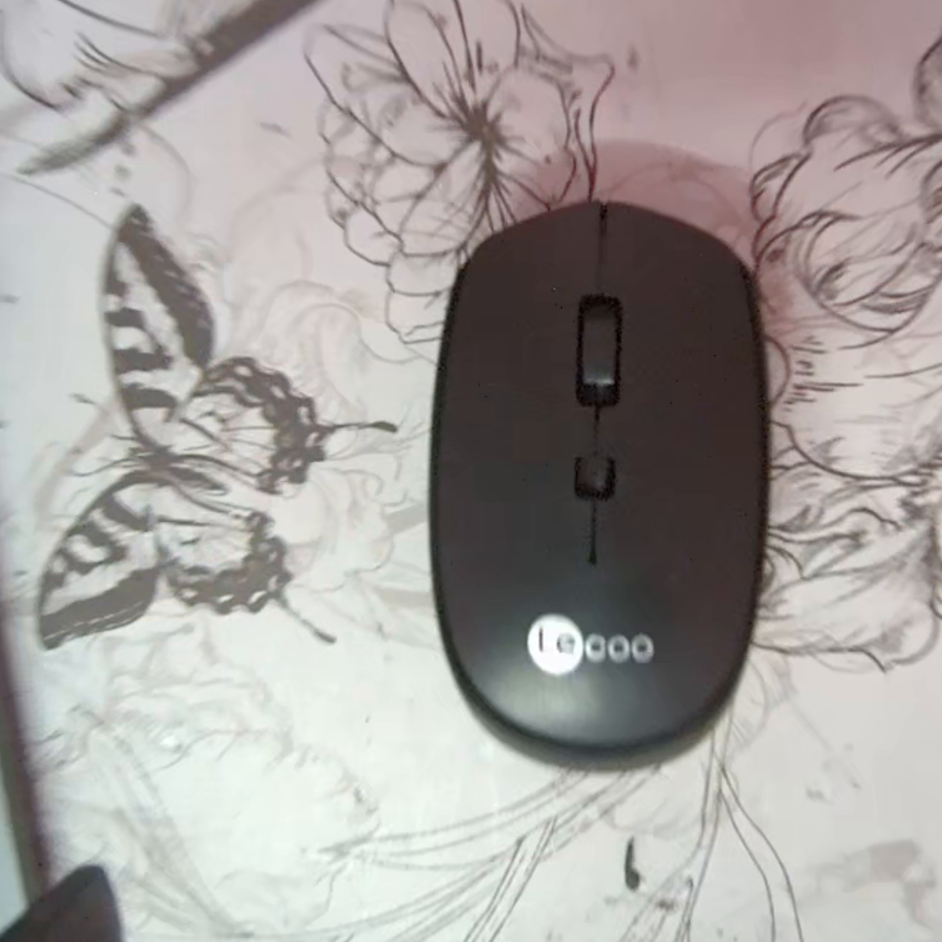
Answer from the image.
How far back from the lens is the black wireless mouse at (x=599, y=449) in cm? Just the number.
14.0
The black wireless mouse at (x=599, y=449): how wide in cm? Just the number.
5.6
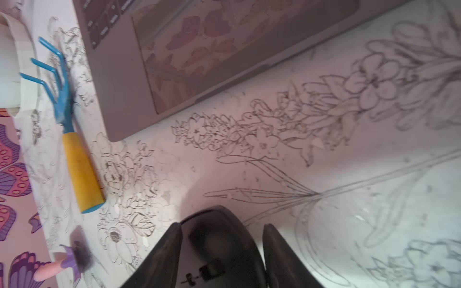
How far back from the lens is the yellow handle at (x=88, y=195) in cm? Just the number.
20.3
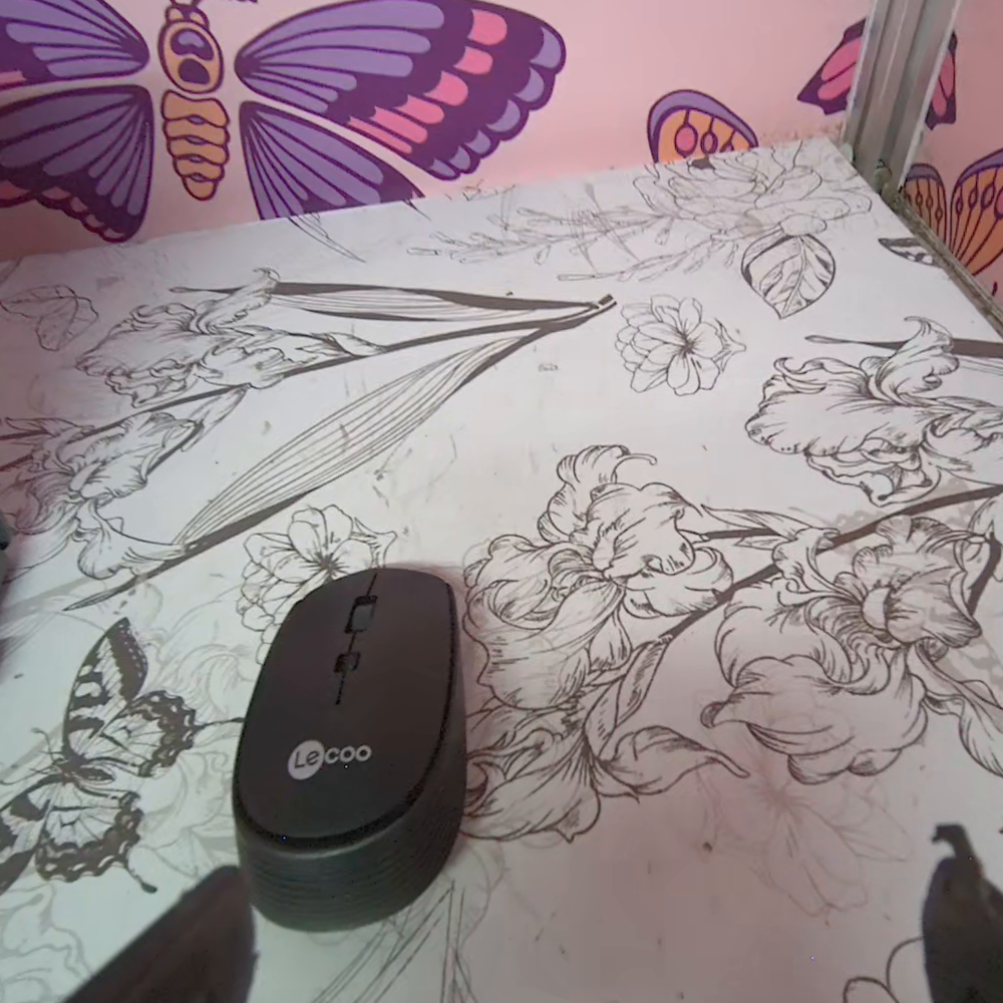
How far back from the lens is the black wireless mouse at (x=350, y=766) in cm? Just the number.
16.9
